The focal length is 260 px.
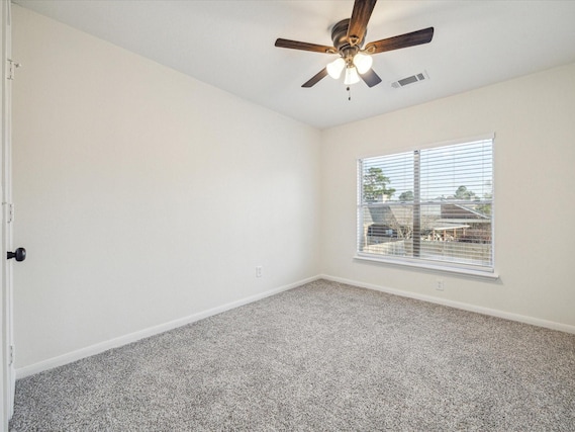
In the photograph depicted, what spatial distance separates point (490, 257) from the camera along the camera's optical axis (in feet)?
9.28

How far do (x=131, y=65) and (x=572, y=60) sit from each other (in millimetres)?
4032

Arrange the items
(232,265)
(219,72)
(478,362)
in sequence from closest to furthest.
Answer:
(478,362) → (219,72) → (232,265)

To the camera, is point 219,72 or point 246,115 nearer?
point 219,72

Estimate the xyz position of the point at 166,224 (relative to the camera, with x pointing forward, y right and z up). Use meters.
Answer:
(2.64, -1.19, -0.08)

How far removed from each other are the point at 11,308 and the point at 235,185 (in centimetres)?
209

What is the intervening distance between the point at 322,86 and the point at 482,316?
10.2 feet

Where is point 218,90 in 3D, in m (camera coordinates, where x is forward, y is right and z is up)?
(3.03, -0.77, 1.44)

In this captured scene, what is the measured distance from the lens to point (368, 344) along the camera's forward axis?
2.26 m

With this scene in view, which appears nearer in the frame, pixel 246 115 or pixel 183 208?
pixel 183 208

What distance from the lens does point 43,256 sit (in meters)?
2.00

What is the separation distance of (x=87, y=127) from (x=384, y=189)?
3445 millimetres

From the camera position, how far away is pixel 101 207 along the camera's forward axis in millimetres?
2257

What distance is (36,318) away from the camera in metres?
1.97

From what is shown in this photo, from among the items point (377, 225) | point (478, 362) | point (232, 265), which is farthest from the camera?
point (377, 225)

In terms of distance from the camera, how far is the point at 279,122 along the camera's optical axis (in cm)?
375

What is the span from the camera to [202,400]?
1.65 metres

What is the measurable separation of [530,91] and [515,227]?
4.58 ft

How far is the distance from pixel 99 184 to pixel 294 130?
104 inches

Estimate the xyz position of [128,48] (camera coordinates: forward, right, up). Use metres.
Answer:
(2.34, -1.37, 1.46)

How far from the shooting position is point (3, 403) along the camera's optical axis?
125 cm

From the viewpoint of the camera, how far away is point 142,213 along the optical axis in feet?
8.16

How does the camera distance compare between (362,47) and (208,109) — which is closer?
(362,47)
